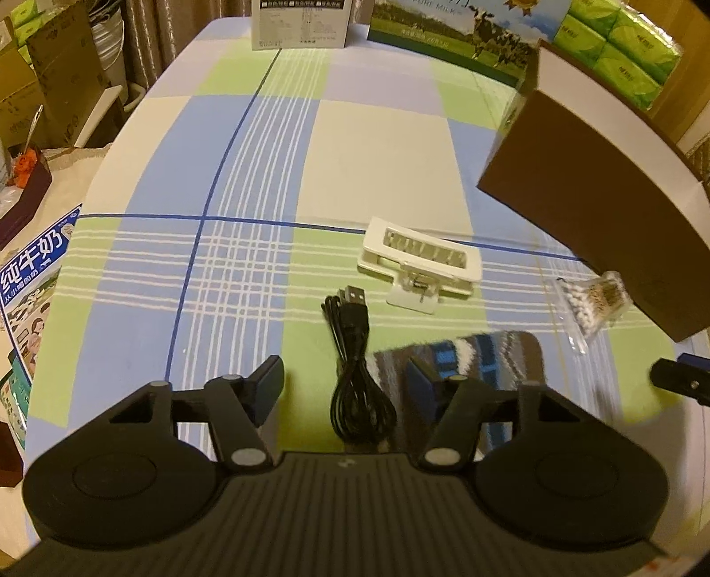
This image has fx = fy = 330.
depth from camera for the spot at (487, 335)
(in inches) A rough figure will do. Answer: Maybe 8 in.
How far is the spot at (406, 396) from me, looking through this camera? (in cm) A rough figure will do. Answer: The camera is 18 cm from the spot at (406, 396).
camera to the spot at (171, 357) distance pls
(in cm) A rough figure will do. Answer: I'd estimate 19 cm.
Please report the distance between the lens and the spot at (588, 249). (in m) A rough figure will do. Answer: Estimated at 0.26 m.
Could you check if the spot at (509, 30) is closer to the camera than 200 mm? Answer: no
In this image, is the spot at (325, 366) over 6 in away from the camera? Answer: yes
